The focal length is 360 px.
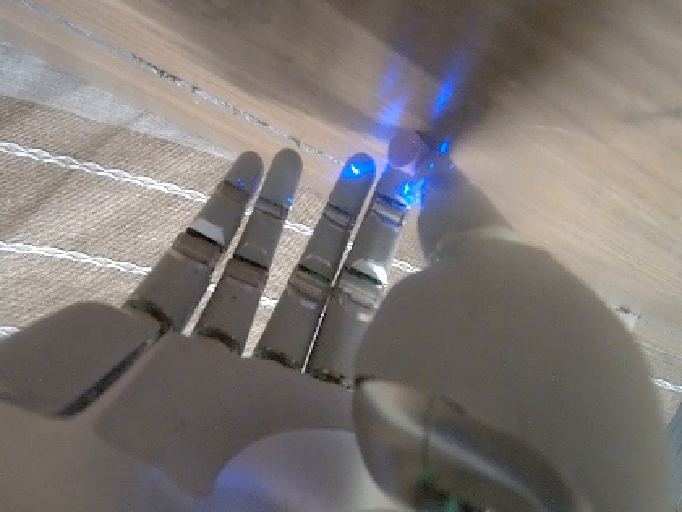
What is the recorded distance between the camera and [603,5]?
2.41 inches

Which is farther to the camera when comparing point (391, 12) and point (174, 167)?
point (174, 167)

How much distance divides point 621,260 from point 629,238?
4.0cm

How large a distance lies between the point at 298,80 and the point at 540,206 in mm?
107

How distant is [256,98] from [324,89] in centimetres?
5.7

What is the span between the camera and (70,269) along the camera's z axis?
16.62 inches

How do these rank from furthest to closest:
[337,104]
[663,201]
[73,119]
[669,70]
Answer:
[73,119] → [337,104] → [663,201] → [669,70]

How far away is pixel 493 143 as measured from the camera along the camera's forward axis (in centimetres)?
11.8

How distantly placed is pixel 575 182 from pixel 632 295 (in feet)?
0.67

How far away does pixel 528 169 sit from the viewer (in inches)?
5.00

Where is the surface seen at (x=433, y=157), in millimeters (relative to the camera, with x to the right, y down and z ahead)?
(30, -30, 128)

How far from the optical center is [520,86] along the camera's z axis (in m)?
0.09

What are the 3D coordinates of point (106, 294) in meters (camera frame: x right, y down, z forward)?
(-0.306, 0.046, 0.440)

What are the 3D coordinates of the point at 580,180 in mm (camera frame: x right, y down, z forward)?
(72, -21, 120)

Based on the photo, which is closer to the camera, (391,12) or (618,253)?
(391,12)

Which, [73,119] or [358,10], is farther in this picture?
[73,119]

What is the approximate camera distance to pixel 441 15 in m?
0.07

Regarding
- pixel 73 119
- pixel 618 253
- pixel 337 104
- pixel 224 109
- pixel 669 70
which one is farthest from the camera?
pixel 73 119

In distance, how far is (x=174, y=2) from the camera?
11.3 centimetres

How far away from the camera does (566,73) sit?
7.8 centimetres

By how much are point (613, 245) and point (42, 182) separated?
1.724 feet

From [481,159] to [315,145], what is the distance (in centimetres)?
10.7

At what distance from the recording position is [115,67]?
240 millimetres
